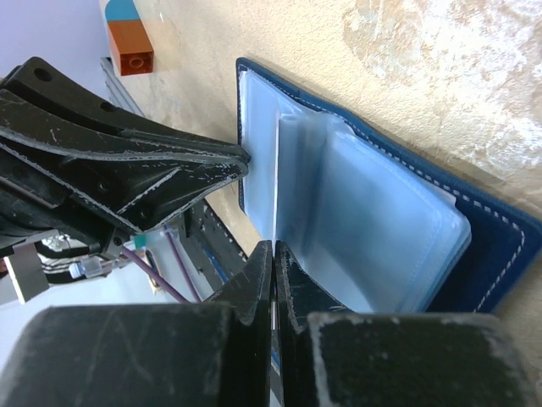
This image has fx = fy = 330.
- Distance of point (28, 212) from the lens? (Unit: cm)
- Around 17.3 cm.
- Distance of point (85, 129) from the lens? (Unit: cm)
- Around 16.5 cm.
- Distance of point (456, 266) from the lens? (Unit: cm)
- Around 10.1 cm.
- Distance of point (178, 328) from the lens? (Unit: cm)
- Around 3.3 cm.
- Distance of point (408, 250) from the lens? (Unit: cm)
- Around 10.6 cm.
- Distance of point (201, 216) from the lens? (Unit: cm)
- Around 33.9 cm.
